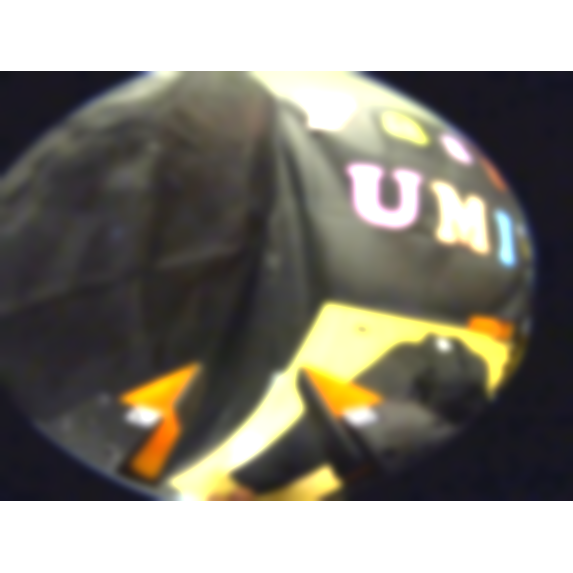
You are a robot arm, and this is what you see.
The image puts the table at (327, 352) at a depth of 14.9 inches.
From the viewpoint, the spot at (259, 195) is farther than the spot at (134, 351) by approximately 16.5 inches.
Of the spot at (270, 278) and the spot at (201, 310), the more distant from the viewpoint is the spot at (270, 278).
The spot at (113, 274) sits 7.3 inches from the camera.
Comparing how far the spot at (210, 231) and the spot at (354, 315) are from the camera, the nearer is the spot at (210, 231).
